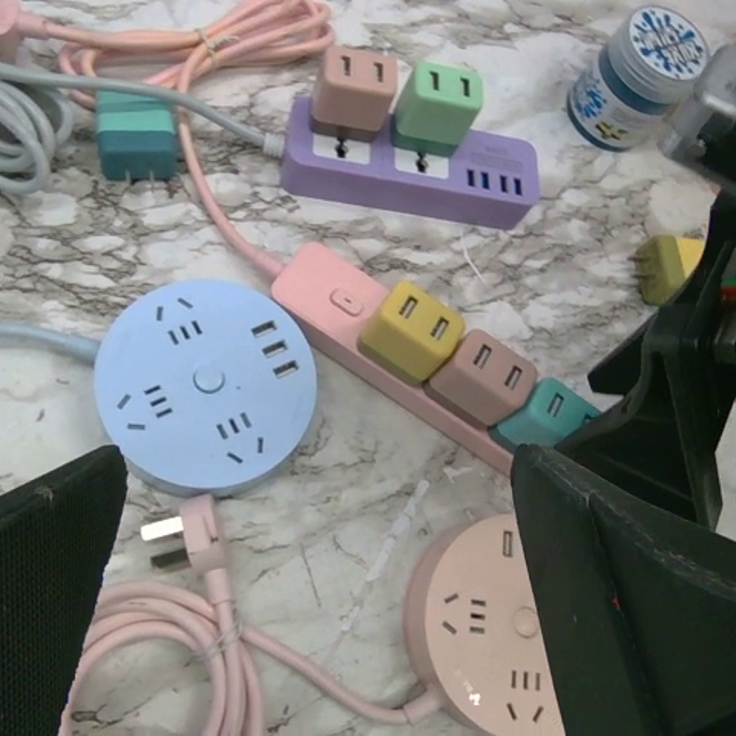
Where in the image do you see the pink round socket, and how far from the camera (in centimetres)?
(477, 621), 32.1 cm
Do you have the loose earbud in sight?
Nope
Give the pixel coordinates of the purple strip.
(408, 166)
